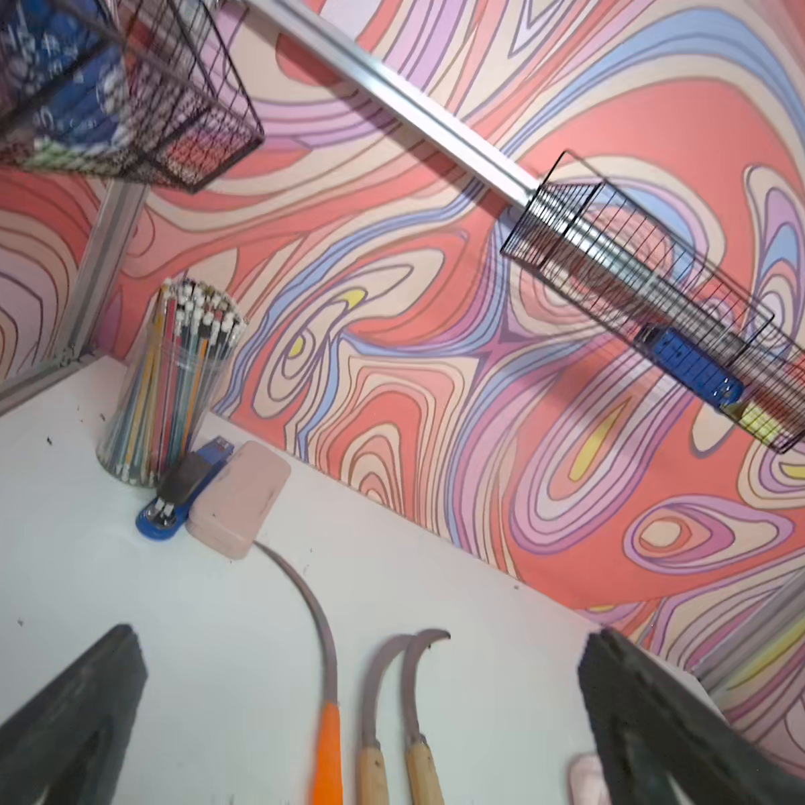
the orange handle at <329, 722> lateral side:
Left
